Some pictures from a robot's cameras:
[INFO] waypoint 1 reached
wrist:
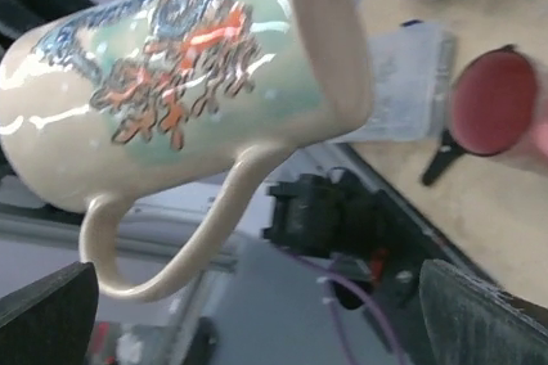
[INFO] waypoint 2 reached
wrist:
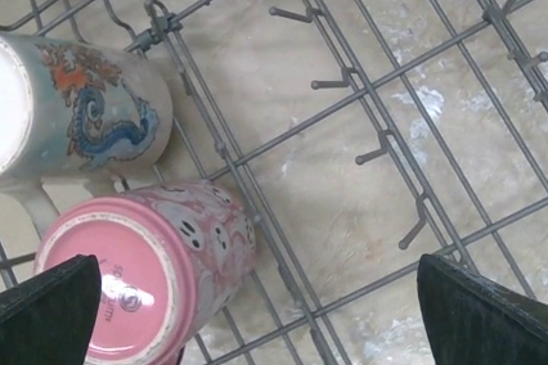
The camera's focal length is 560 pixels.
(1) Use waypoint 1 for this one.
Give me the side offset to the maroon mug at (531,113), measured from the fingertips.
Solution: 0.200 m right
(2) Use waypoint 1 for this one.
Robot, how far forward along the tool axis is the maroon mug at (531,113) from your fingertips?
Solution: 0.219 m
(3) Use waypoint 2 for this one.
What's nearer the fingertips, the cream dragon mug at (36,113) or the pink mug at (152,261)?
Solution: the pink mug
